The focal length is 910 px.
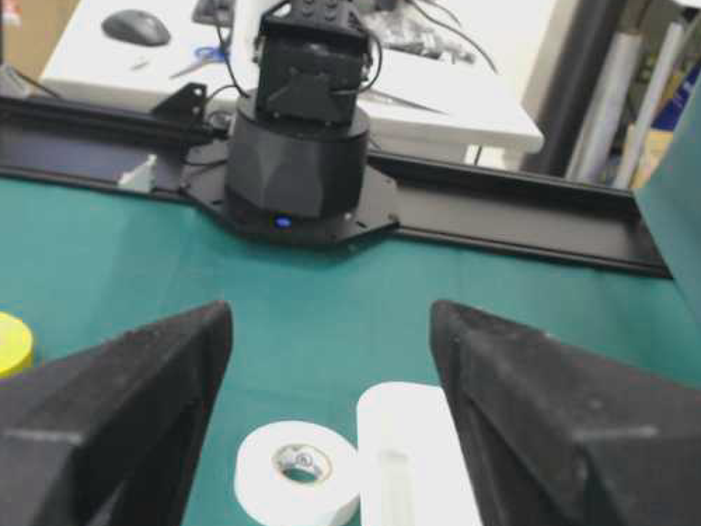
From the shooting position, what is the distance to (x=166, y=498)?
0.12m

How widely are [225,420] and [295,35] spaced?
349 mm

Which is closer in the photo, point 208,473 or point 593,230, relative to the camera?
point 208,473

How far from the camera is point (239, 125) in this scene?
0.81 meters

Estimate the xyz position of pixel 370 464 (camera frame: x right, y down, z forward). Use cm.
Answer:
(1.1, 11.2, 50.4)

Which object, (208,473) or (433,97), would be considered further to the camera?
(433,97)

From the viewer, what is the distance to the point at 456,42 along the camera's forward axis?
1778 mm

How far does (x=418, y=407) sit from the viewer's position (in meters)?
0.57

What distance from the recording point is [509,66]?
114.13 inches

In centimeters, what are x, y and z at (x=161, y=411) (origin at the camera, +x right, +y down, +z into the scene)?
(-2.4, 1.9, 11.7)

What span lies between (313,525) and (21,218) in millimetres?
406

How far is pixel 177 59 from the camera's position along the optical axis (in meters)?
1.34

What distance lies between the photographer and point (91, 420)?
9.3cm

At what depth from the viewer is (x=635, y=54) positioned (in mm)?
2789

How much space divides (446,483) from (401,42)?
4.085ft

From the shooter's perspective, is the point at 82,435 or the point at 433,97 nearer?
the point at 82,435

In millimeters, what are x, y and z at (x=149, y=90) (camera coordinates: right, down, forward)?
(-269, -231, 1219)

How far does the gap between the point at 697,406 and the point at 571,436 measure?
0.053ft

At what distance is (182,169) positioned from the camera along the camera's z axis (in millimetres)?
862

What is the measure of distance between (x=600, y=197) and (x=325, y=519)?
0.64 meters

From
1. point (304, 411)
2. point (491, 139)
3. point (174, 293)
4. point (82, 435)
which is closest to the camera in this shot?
point (82, 435)

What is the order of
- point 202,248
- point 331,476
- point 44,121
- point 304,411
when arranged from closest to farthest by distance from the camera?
point 331,476
point 304,411
point 202,248
point 44,121

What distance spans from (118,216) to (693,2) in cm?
203.4
